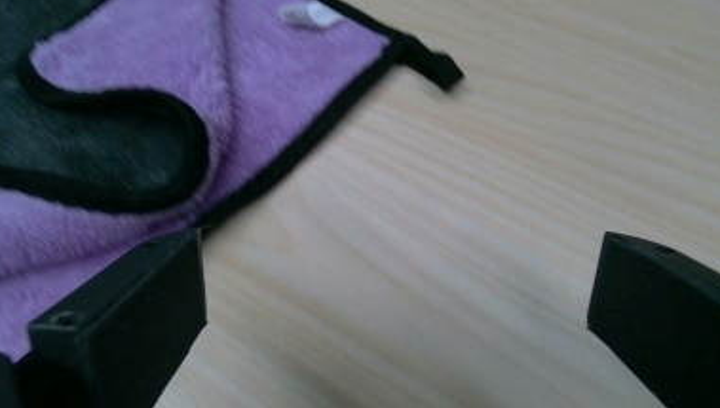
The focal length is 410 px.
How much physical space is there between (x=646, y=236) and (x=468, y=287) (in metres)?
0.072

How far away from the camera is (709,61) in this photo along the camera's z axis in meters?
0.202

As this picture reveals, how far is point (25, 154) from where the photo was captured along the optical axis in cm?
15.4

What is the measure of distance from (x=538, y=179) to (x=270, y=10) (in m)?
0.157

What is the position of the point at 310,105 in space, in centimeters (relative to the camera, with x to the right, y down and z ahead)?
(-2.2, -4.3, 18.1)

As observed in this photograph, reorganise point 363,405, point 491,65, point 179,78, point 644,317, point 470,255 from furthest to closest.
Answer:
1. point 491,65
2. point 179,78
3. point 470,255
4. point 363,405
5. point 644,317

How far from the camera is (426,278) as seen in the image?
0.144 metres

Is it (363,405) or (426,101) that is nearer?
(363,405)

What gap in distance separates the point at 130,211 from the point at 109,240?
0.045 ft

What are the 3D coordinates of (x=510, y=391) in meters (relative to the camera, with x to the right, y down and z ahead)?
(0.046, 0.058, 0.126)

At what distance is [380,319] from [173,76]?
0.131m

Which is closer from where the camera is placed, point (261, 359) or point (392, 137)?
point (261, 359)

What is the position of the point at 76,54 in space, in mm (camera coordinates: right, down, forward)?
(-124, -66, 179)

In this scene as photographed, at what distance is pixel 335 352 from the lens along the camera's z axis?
5.18 inches

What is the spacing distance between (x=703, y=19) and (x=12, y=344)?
333 millimetres

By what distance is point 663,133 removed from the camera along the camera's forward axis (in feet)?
0.584

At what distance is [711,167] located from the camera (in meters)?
0.169

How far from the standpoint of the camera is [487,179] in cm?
16.6

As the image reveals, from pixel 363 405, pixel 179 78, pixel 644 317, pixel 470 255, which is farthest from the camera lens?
pixel 179 78

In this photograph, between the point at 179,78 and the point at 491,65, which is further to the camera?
the point at 491,65

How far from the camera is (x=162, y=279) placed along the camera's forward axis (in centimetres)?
6.3

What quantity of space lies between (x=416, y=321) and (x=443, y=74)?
4.40 inches

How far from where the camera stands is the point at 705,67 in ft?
0.655
